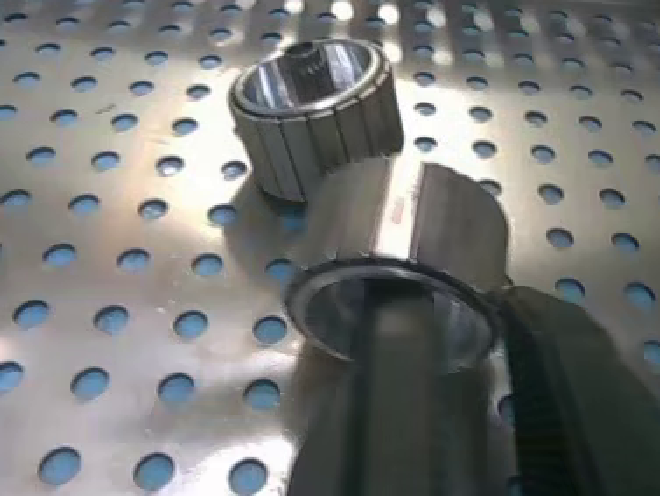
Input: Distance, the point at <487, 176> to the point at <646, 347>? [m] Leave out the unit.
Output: 0.055
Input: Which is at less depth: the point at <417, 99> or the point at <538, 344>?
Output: point at <538, 344>
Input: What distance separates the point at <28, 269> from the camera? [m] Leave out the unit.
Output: 0.141
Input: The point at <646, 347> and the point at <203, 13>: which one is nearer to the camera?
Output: point at <646, 347>
